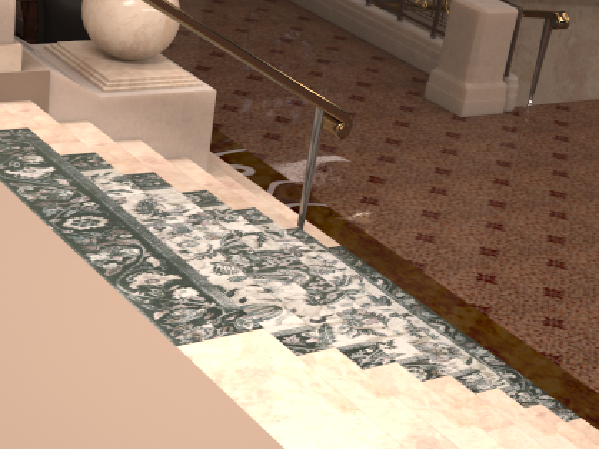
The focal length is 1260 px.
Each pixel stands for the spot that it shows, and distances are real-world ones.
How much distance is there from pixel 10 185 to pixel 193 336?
1238mm

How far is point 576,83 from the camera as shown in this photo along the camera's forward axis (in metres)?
14.7

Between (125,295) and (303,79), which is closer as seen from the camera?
(125,295)

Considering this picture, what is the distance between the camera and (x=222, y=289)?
461 centimetres

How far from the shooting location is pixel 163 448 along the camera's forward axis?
11.2 ft

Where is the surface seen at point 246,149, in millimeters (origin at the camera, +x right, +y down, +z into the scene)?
(-339, -479, 8268)

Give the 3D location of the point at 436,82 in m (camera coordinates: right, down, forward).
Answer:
(1.06, -1.08, 9.75)

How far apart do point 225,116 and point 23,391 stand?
5.35m

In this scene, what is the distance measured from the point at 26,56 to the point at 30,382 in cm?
295

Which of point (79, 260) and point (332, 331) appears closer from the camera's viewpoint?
point (79, 260)

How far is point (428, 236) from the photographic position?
7.43 meters

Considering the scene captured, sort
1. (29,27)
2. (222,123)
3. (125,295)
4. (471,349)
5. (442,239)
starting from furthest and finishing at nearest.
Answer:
(29,27), (222,123), (442,239), (471,349), (125,295)

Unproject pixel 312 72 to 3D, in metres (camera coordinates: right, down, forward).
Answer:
(0.11, -1.18, 10.01)

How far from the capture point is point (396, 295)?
631 cm

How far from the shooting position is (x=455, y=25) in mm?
9534

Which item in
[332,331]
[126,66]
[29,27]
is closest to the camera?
[332,331]

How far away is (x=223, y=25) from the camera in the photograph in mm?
10824

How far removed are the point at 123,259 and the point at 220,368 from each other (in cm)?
75

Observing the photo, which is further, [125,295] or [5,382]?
[125,295]

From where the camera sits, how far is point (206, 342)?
397 centimetres

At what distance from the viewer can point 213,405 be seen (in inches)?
143

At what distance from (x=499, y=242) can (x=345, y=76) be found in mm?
2955

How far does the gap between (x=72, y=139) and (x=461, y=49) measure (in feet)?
14.7
